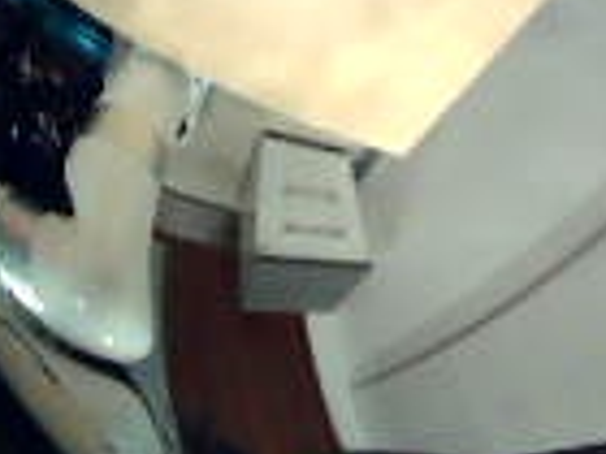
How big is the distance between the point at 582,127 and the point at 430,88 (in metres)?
0.512

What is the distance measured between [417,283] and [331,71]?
3.050 ft

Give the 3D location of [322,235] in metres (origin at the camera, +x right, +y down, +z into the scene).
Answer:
(0.067, 0.028, 1.250)

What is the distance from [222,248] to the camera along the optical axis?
6.134 ft

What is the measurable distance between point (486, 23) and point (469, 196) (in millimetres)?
704

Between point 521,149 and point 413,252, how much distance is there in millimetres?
537

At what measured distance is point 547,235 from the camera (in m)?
0.686

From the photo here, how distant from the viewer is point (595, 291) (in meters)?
0.581

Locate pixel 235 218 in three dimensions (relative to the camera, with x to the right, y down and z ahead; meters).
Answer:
(-0.357, -0.029, 1.969)

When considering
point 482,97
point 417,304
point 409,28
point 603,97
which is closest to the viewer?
point 409,28

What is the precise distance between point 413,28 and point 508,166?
2.116ft

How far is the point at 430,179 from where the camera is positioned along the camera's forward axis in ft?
3.487

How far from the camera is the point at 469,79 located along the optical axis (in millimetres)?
357

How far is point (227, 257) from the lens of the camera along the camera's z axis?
1831 mm

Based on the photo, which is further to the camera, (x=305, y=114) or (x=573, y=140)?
(x=573, y=140)

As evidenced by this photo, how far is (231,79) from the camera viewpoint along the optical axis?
372mm

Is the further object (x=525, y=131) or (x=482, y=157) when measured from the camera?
(x=482, y=157)

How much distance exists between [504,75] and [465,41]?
2.045ft

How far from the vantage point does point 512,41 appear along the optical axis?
0.709 metres

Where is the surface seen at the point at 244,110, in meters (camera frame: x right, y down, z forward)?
(-0.246, -0.423, 1.334)

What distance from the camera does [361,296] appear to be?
1456mm

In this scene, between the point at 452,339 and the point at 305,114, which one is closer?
the point at 305,114

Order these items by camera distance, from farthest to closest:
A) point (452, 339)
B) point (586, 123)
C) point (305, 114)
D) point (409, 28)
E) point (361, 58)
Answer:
1. point (452, 339)
2. point (586, 123)
3. point (305, 114)
4. point (361, 58)
5. point (409, 28)
